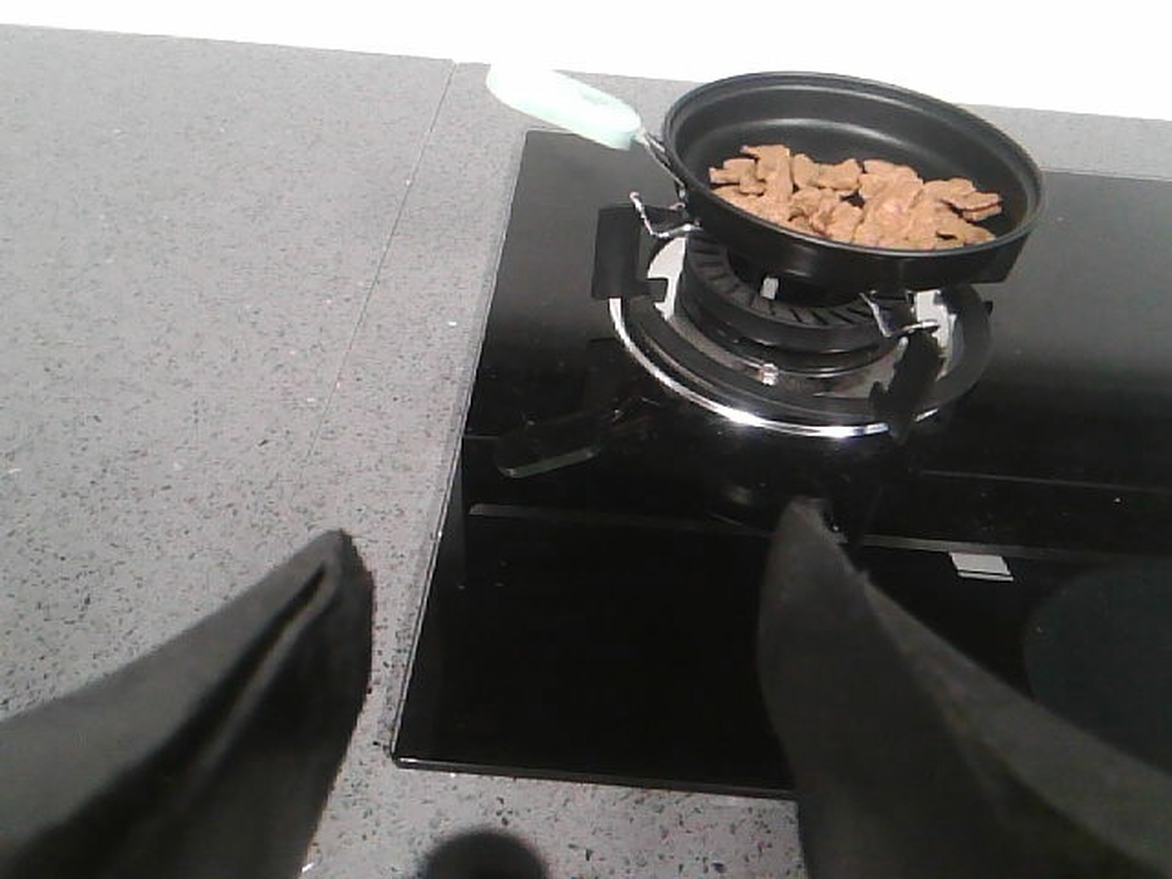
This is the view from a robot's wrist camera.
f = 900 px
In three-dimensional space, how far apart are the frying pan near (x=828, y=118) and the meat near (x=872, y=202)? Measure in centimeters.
I get 8.6 cm.
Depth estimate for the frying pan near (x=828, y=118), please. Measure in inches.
It's 18.0 in away.
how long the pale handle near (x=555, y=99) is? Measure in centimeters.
I make the pale handle near (x=555, y=99) about 6.4 cm.
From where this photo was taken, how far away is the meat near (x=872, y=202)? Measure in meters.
It's 0.394 m away.
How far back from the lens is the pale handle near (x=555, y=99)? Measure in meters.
The pale handle near (x=555, y=99) sits about 0.355 m away.
